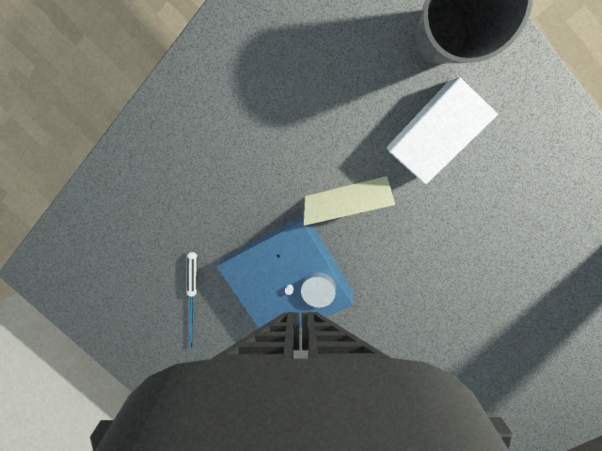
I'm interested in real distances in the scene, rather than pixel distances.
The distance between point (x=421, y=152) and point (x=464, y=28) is 4.8 in.
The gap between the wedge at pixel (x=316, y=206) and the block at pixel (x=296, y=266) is 0.2 in.
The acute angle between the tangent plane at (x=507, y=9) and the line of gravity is 6°.
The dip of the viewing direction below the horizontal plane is 70°.
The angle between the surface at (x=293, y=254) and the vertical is 90°.
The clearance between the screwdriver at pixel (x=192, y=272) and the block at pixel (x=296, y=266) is 1.4 in.
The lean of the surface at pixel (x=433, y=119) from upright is 90°.
